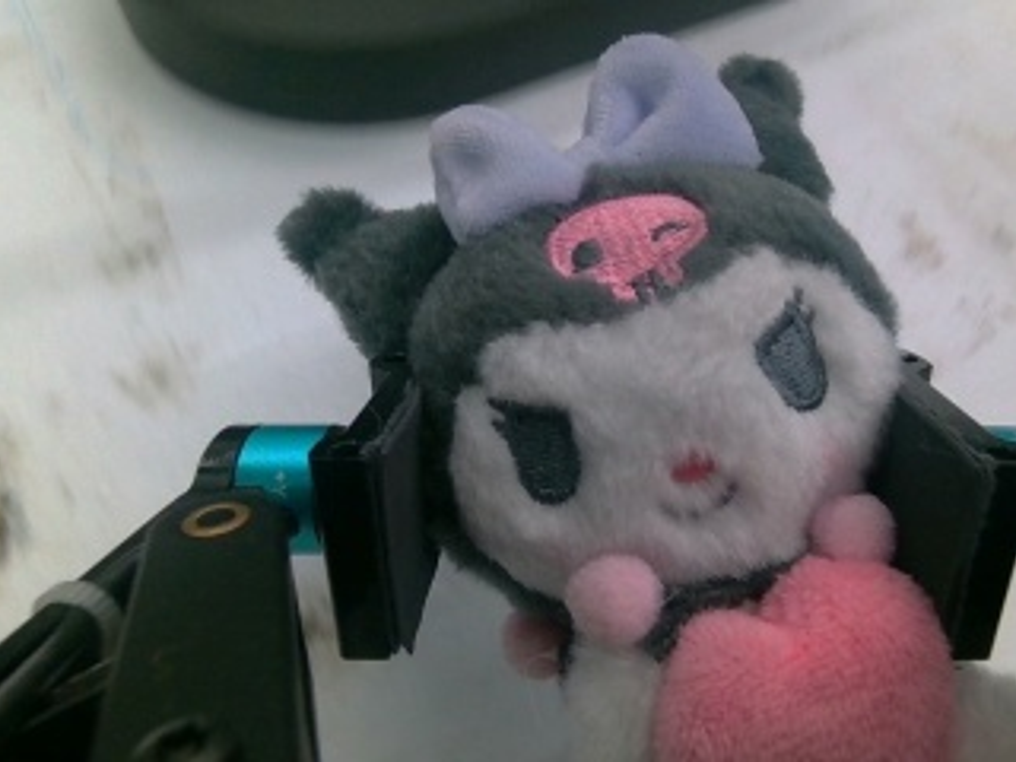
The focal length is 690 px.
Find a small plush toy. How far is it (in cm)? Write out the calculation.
Pixel: (630, 306)
Opposite edges: (446, 544), (895, 350)
Apparent size = √((895 − 446)² + (544 − 350)²) = 489 px
Physical size ≈ 6.3 cm
Depth = focal length × physical size ÷ apparent size = 690 × 6.3 ÷ 489 = 8.9 cm
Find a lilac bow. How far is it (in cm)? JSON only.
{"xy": [661, 109], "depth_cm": 9.7}
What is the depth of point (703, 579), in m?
0.08
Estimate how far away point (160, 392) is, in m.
0.16
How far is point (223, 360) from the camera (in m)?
0.17
